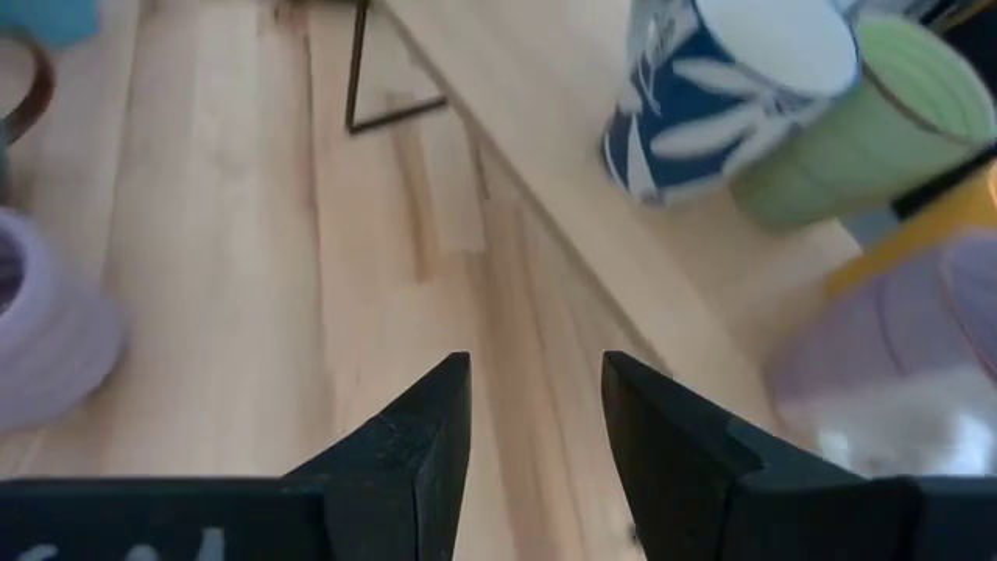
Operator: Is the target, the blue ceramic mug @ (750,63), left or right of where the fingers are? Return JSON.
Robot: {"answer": "right"}
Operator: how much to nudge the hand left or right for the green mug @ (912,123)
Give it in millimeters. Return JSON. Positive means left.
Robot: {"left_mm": -180}
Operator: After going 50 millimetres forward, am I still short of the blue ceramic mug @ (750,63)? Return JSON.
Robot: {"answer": true}
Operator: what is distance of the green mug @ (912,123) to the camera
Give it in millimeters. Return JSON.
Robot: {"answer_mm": 229}
